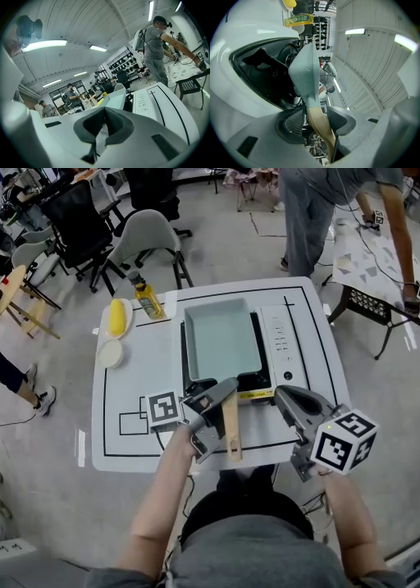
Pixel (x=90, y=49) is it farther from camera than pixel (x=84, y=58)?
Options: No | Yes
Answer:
No
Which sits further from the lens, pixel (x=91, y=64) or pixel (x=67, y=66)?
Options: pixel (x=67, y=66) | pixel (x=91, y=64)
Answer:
pixel (x=91, y=64)
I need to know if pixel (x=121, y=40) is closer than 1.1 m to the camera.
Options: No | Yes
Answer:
No
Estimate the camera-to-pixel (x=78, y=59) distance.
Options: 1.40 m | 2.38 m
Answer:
2.38 m
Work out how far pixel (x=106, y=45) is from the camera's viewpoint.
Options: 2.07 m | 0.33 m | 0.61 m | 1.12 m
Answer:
2.07 m
